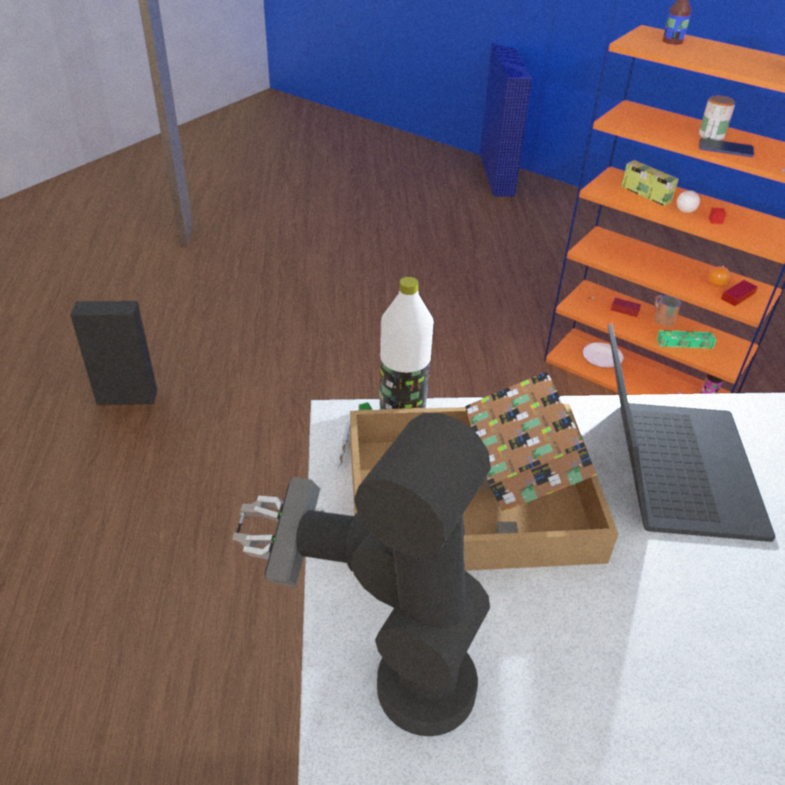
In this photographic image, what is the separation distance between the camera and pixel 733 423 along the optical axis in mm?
1499

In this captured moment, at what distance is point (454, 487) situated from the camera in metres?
0.79

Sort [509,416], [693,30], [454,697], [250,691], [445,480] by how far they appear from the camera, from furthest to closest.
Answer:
[693,30] → [250,691] → [509,416] → [454,697] → [445,480]

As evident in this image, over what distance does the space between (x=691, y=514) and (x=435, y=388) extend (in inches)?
62.58

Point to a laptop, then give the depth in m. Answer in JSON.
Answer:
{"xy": [691, 469], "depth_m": 1.402}

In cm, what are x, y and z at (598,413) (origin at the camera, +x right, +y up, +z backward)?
(39.9, -4.0, -152.7)

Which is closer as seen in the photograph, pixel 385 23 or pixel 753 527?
pixel 753 527

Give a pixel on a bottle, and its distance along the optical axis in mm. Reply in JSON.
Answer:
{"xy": [405, 350], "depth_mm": 1330}

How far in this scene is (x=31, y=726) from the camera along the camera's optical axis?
1885 mm

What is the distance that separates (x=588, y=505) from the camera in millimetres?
1315

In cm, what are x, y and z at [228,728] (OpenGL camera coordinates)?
(-39.6, -80.8, -189.6)

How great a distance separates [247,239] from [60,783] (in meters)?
2.41

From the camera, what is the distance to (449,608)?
91.0 centimetres

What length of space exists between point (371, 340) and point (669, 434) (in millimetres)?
1724

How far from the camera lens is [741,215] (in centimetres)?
245.0

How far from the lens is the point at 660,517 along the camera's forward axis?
131.8 cm

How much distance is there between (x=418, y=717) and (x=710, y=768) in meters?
0.38

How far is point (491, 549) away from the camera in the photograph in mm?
1209

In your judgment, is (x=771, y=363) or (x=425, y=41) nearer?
(x=771, y=363)
